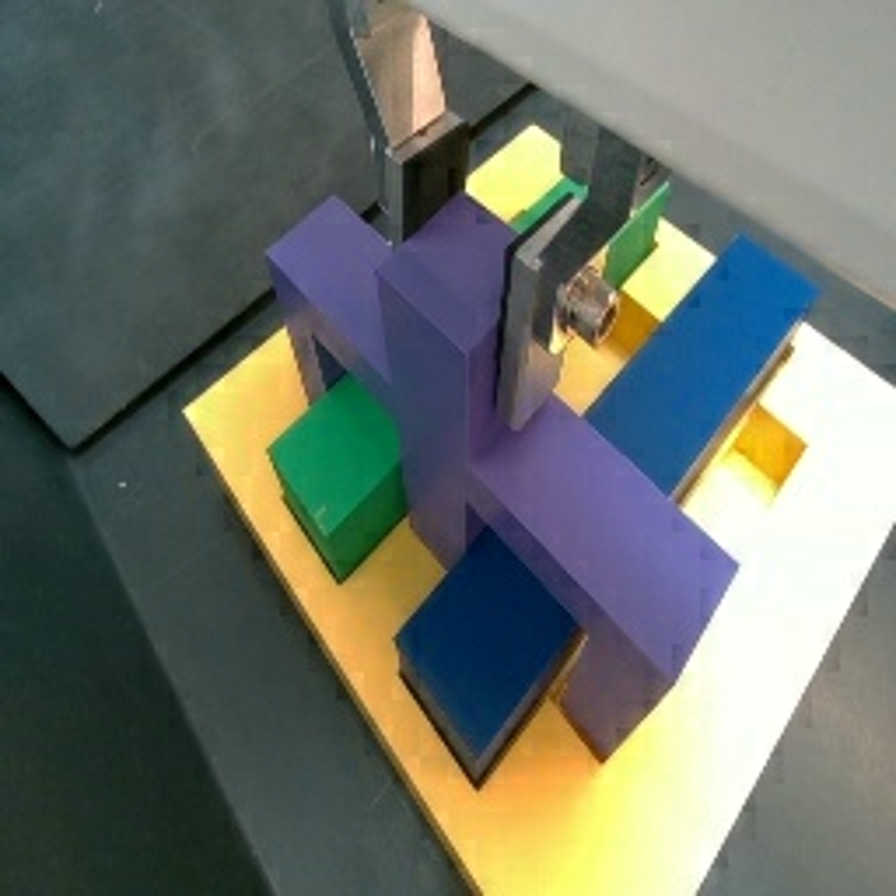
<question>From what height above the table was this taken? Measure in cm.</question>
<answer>24.0 cm</answer>
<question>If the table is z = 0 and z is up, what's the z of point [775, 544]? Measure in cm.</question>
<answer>5.2 cm</answer>
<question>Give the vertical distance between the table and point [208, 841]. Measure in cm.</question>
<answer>1.9 cm</answer>
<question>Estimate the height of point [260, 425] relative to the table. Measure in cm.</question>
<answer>5.3 cm</answer>
